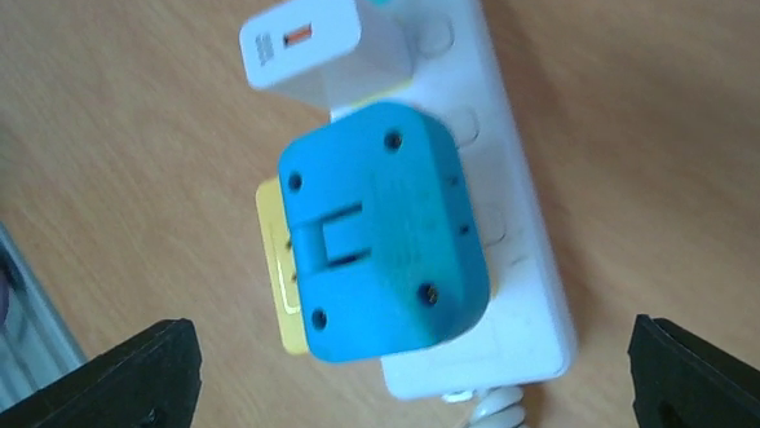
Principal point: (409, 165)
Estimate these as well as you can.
Q: What is the position of the blue plug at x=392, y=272 relative to the gripper's fingertip point, as x, y, z in metres with camera axes x right, y down, z forward?
A: (-0.005, -0.007, 0.032)
Q: What are the coordinates, in metres, of the white adapter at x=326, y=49 in a camera-centered frame with axes x right, y down, z forward?
A: (-0.030, -0.041, 0.181)
